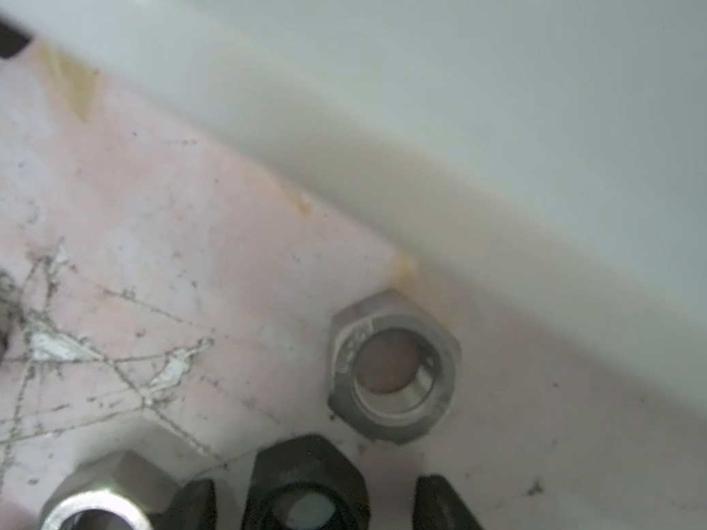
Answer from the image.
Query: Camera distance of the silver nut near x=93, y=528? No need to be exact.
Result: Approximately 91mm.
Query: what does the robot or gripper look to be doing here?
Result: It seems to be picking up or handling hex nuts, with a dark one between the gripper tips.
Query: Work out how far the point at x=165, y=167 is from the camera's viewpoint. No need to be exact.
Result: Looks like 88mm.
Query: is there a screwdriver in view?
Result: No, none in view.
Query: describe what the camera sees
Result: A few silver and black hex nuts sit on a scratched, pale pinkish surface beside a large white edge, with dark gripper tips at the bottom.
